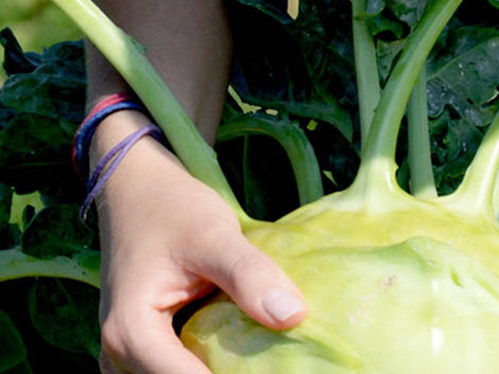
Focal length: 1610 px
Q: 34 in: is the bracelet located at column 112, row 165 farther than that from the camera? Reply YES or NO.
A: NO
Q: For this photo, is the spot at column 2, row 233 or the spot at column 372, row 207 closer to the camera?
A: the spot at column 372, row 207
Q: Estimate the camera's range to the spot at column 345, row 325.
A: about 24.3 in
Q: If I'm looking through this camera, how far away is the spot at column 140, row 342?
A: about 24.3 in
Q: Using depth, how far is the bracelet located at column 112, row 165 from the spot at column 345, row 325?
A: about 5.5 in
